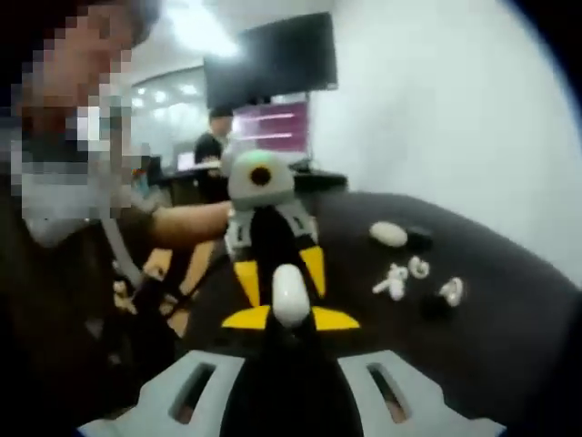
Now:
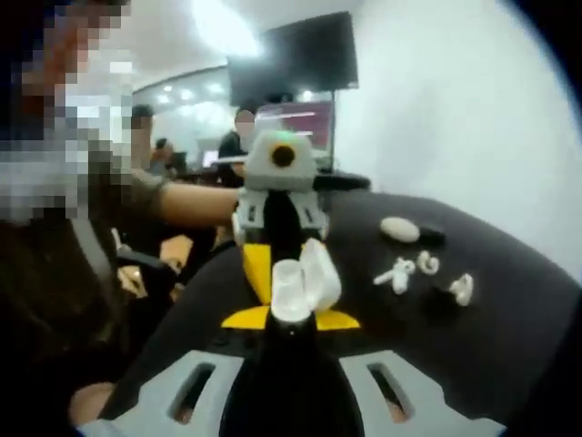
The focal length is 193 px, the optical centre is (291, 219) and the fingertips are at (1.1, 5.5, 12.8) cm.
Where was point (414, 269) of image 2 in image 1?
[407, 275]
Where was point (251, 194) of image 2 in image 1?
[238, 215]
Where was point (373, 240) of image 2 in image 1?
[362, 245]
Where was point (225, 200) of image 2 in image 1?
[214, 219]
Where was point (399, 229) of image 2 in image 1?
[388, 235]
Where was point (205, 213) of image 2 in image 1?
[196, 232]
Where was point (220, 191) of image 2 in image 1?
[208, 209]
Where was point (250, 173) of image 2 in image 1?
[233, 196]
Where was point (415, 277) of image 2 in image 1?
[408, 282]
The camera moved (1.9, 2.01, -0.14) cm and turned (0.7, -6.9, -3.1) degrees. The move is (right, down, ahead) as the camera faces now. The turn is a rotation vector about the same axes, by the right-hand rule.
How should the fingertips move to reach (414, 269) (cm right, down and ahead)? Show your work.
Match in image 1: (407, 275)
Lens distortion: large, but it mostly cancels out here
Without the rotation = (407, 275) rotated by (-0.7, 6.9, 3.1) degrees = (438, 290)
Disparity in x = 438 - 414 = 24 px
Pixels from centre = 438 - 291 = 147 px
Depth = (focal length × move right - pixels from centre × move ahead) / disparity = (193 × 1.9 - 147 × (-0.14)) / 24 = (366.7 - (-20.58)) / 24 = 387.28 / 24 = 16.1 cm
Right of the camera ≈ 12.3 cm
Down from the camera ≈ 5.1 cm
Offset = (right, down, depth) - fingertips = (12.3, 5.1, 16.1) - (1.1, 5.5, 12.8) = (11.2, -0.4, 3.3) cm
Between the fingers? no
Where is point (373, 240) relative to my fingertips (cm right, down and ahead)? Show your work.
Match in image 1: (362, 245)
Lens distortion: small
Without the rotation = (362, 245) rotated by (-0.7, 6.9, 3.1) degrees = (388, 254)
Disparity in x = 388 - 373 = 15 px
Pixels from centre = 388 - 291 = 97 px
Depth = (focal length × move right - pixels from centre × move ahead) / disparity = (193 × 1.9 - 97 × (-0.14)) / 15 = (366.7 - (-13.58)) / 15 = 380.28 / 15 = 25.4 cm
Right of the camera ≈ 11.5 cm
Down from the camera ≈ 3.0 cm
Offset = (right, down, depth) - fingertips = (11.5, 3.0, 25.4) - (1.1, 5.5, 12.8) = (10.4, -2.5, 12.6) cm
Between the fingers? no
